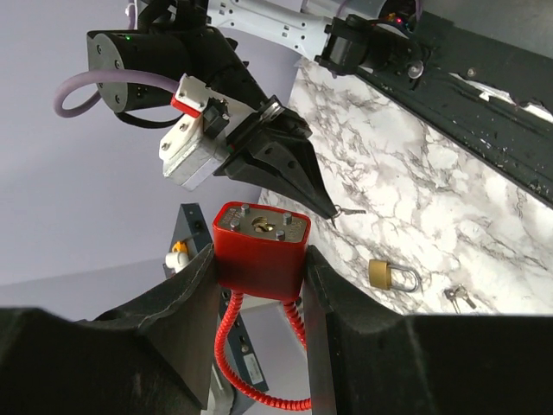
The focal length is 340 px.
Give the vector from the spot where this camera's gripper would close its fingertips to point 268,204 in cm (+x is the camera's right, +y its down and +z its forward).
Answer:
(-2.7, -4.1, 91.9)

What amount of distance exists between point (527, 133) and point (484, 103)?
0.249 ft

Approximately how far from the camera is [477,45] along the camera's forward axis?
48.7 cm

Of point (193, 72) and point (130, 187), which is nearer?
point (193, 72)

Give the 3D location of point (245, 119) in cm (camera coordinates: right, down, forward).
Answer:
(-2.5, -7.0, 25.9)

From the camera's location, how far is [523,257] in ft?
1.524

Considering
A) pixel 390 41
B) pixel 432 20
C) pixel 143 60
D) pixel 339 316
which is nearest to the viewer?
pixel 339 316

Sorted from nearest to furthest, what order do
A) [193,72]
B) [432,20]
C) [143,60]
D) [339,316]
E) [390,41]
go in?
[339,316]
[143,60]
[193,72]
[432,20]
[390,41]

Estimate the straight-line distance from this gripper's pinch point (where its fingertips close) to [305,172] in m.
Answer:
0.187

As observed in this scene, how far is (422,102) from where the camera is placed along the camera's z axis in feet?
1.891

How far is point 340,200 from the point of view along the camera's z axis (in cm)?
77.6

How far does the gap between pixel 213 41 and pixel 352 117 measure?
475 millimetres

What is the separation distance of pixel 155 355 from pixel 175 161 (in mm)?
173

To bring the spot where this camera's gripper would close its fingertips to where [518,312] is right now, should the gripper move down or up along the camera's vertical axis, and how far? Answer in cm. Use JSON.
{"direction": "down", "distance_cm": 12.5}

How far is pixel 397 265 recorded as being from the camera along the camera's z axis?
0.653 metres

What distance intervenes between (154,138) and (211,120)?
2.315 feet

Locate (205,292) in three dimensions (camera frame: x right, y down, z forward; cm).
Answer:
(-2.3, 2.5, 10.5)

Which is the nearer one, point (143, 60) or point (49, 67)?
point (143, 60)

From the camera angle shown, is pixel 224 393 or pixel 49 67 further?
pixel 49 67

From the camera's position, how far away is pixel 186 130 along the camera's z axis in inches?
8.69

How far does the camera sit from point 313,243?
0.881 meters

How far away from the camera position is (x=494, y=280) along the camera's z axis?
1.641 feet

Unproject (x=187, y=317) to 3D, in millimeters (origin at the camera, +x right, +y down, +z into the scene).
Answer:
(-23, 27, 85)

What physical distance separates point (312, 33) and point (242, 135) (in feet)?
1.190

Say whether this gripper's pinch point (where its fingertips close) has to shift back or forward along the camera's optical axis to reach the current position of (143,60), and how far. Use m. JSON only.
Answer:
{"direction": "forward", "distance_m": 0.100}

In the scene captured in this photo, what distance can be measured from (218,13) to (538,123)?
0.483 m

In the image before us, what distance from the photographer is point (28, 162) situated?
0.745m
